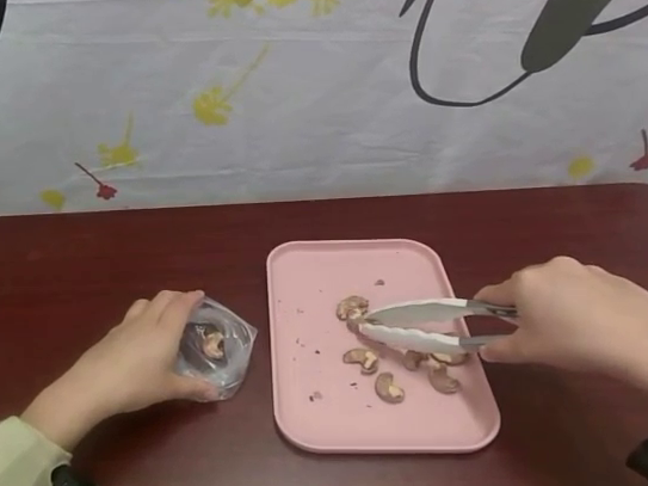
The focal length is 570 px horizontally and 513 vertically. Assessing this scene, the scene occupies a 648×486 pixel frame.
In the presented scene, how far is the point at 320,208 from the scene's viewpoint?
2.263ft

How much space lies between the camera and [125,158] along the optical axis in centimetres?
58.6

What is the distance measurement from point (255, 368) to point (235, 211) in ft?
0.800

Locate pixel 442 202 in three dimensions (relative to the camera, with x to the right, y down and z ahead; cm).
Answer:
(13.5, -5.3, 70.9)

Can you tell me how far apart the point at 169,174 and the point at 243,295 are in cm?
18.1

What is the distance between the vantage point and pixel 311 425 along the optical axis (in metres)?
0.459

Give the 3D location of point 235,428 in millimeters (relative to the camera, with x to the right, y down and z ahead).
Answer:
(-73, 168, 463)

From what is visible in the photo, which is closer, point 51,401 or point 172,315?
point 51,401

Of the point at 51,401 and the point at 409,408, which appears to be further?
the point at 409,408

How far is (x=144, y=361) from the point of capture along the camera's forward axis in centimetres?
40.1

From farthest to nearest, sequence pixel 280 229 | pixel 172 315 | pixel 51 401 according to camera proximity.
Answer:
pixel 280 229 > pixel 172 315 > pixel 51 401

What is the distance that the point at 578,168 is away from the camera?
0.699m

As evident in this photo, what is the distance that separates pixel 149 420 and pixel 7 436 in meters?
0.144

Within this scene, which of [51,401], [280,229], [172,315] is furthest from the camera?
[280,229]

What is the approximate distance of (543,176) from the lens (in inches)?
27.48

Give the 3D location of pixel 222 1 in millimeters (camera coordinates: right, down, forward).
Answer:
(-86, -231, 478)

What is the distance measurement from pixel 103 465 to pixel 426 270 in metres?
0.351

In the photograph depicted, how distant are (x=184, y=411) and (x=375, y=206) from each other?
1.169 feet

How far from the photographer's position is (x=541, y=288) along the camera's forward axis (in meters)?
0.389

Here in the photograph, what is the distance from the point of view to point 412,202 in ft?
2.329

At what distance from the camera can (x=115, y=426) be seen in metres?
0.451

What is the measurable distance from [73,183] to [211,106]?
0.614 ft
